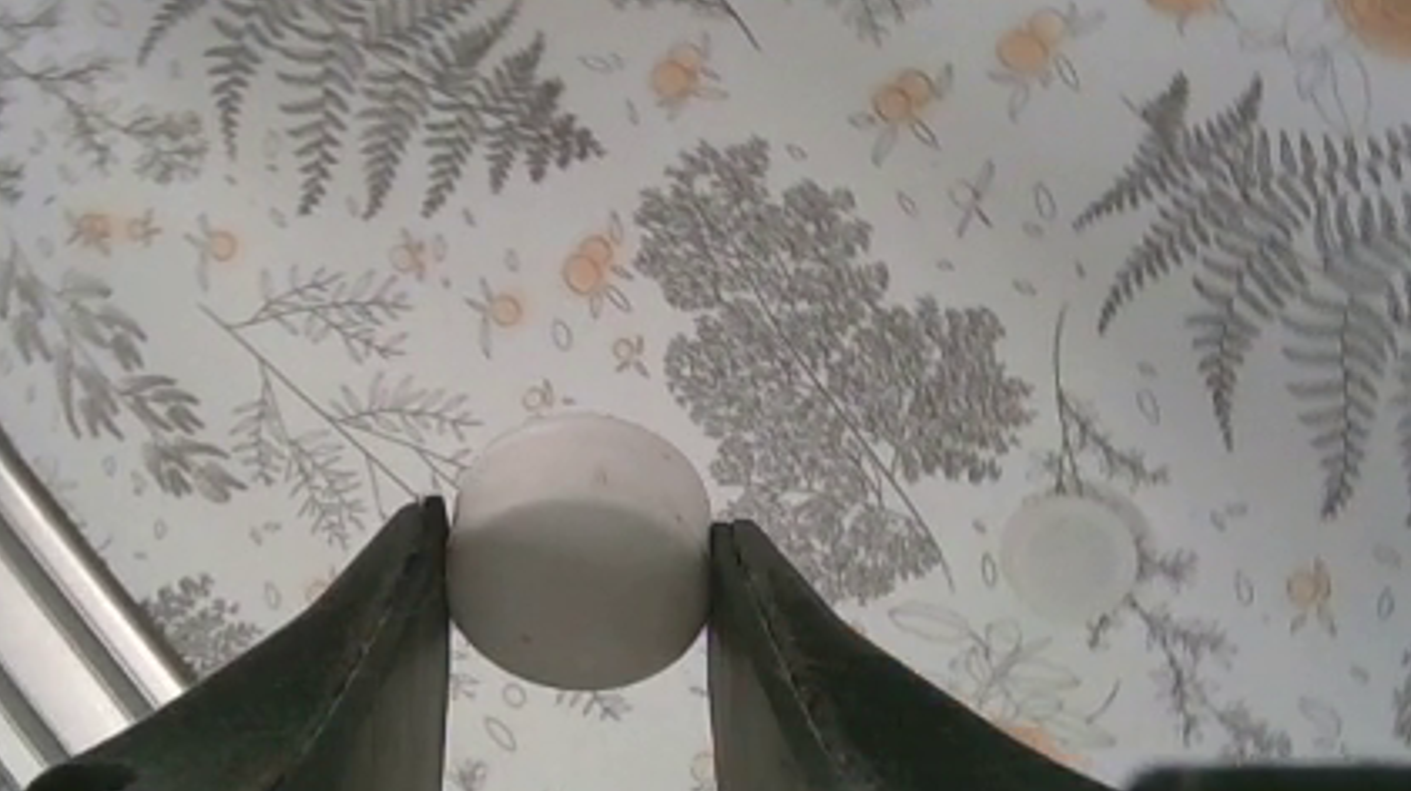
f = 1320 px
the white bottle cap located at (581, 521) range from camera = 0.135 m
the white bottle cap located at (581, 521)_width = 0.027 m
